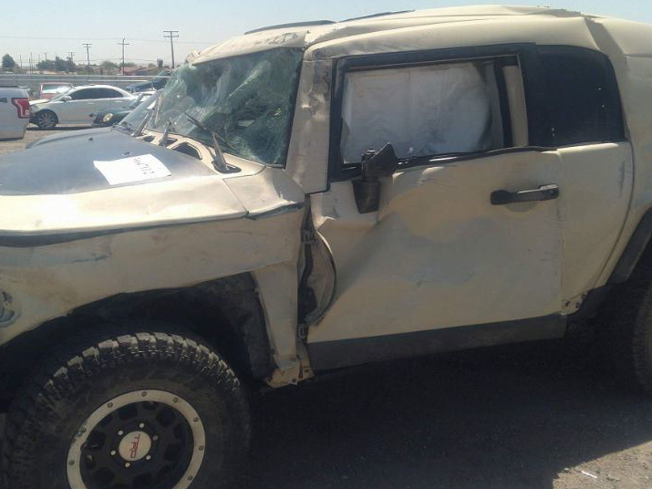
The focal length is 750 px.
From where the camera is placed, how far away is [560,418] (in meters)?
4.16

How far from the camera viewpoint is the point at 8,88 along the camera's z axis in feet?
44.5

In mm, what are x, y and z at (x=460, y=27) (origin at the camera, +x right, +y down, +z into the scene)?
(642, -1033, 3581)

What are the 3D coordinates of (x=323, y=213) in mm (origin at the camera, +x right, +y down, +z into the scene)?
(-13, -129, 3168)

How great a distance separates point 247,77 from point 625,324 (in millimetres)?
2435

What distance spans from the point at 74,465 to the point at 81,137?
7.64 feet

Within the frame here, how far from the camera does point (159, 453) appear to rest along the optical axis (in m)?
2.98

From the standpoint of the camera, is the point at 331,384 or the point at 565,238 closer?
the point at 565,238

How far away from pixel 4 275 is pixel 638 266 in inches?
128

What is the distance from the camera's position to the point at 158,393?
288 centimetres

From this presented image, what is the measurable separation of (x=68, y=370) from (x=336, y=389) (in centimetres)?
205

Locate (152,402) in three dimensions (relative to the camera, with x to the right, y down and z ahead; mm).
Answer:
(-673, 614, 2906)

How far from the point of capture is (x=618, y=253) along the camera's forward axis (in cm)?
398

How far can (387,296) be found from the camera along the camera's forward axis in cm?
335

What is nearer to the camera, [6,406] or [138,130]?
[6,406]

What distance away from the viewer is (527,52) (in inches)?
145

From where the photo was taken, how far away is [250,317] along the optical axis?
3.16m

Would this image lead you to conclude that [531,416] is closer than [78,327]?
No

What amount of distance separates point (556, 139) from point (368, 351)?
139cm

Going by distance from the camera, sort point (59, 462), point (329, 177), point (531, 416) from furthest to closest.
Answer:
point (531, 416) > point (329, 177) > point (59, 462)

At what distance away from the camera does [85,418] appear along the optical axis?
275 cm

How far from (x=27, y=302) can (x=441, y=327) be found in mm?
1838

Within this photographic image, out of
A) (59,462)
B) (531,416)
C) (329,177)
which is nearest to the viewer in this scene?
(59,462)
